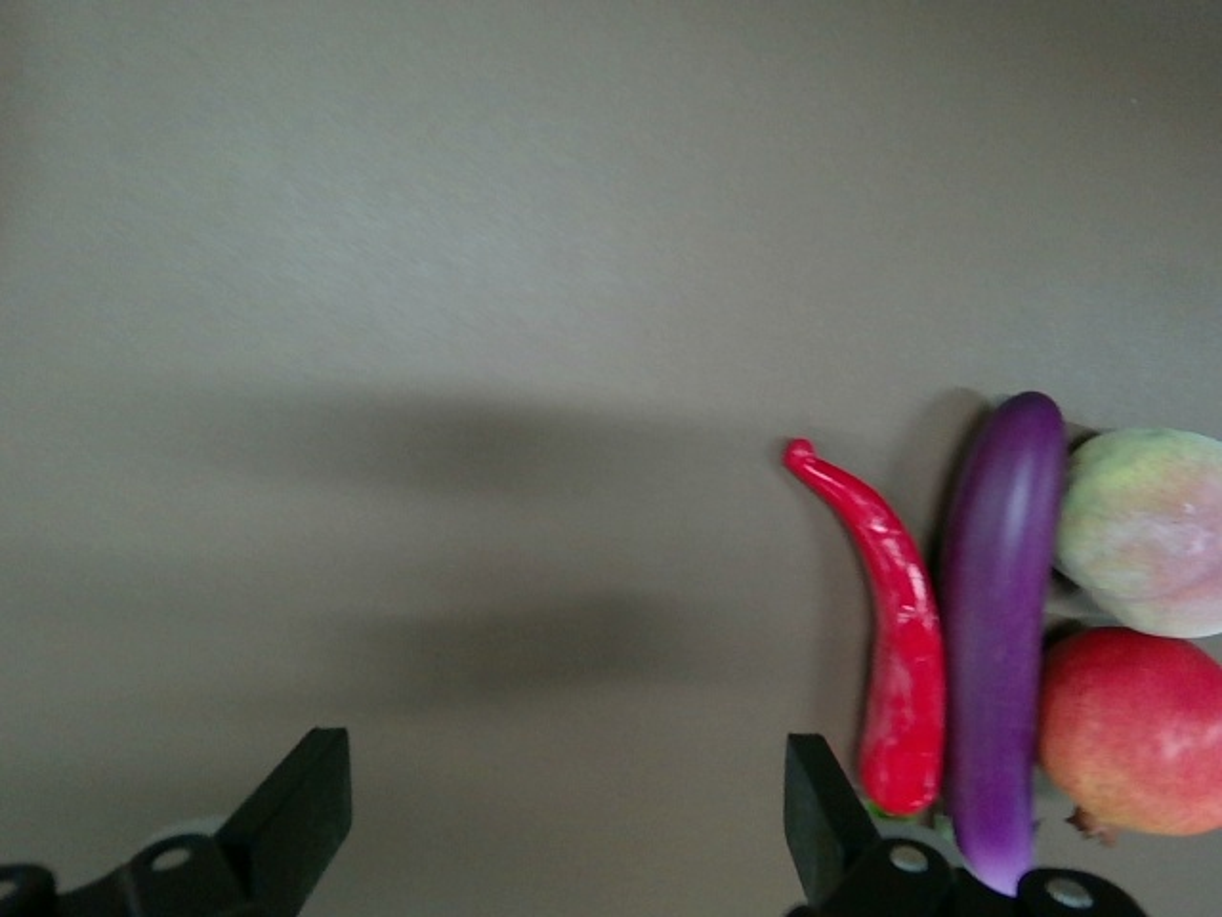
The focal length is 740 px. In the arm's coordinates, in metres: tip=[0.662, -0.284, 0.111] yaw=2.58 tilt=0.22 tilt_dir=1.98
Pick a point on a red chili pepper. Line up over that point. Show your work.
Red chili pepper: pixel (905, 702)
Spot straight below the gripper: (532, 570)
Gap right in the image ≈ 0.141 m
Gap up in the image ≈ -0.058 m
Image right, in the arm's axes = (cos(yaw), sin(yaw)) = (cos(2.58), sin(2.58)) = (-0.846, 0.533)
Image up, in the arm's axes = (-sin(yaw), cos(yaw)) = (-0.533, -0.846)
Move = gap right × image right + gap up × image up = 0.141 × (-0.846, 0.533) + (-0.058) × (-0.533, -0.846) = (-0.088, 0.124) m
Target = tip + move = (0.662, -0.284) + (-0.088, 0.124) = (0.574, -0.160) m
Length of the move = √((-0.088)² + 0.124²) = 0.152 m
Lined up before the move (within 0.02 m)? 0.152 ≥ 0.02, so no
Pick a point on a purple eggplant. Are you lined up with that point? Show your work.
Purple eggplant: pixel (999, 535)
Spot straight below the gripper: (532, 570)
Gap right in the image ≈ 0.173 m
Gap up in the image ≈ 0.008 m
Image right, in the arm's axes = (cos(yaw), sin(yaw)) = (cos(2.58), sin(2.58)) = (-0.846, 0.533)
Image up, in the arm's axes = (-sin(yaw), cos(yaw)) = (-0.533, -0.846)
Move = gap right × image right + gap up × image up = 0.173 × (-0.846, 0.533) + 0.008 × (-0.533, -0.846) = (-0.151, 0.085) m
Target = tip + move = (0.662, -0.284) + (-0.151, 0.085) = (0.511, -0.199) m
Length of the move = √((-0.151)² + 0.085²) = 0.173 m
Lined up (within 0.02 m)? 0.173 ≥ 0.02, so no
